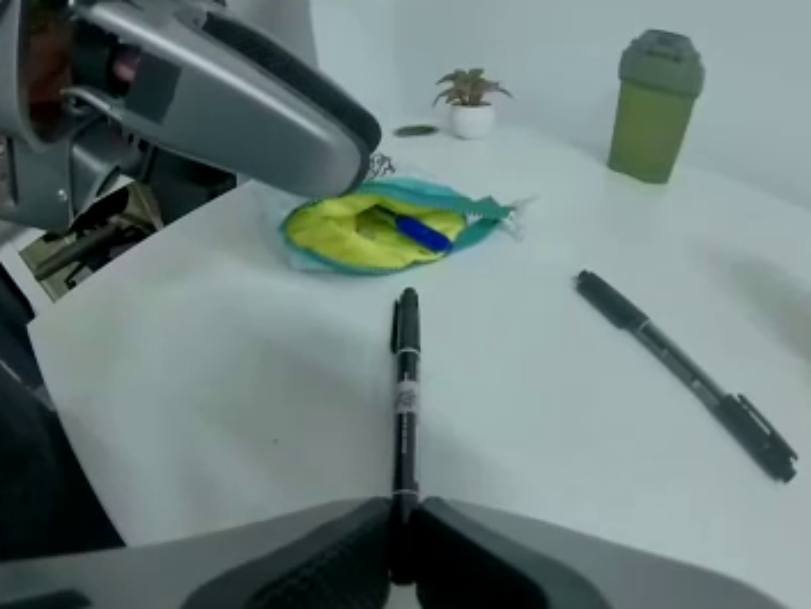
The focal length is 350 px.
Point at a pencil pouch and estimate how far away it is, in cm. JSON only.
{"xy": [398, 226], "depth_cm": 22.0}
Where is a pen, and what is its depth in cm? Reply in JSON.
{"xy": [734, 412], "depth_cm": 12.4}
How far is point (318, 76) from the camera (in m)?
0.123
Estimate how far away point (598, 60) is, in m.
0.412
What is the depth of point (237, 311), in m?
0.201
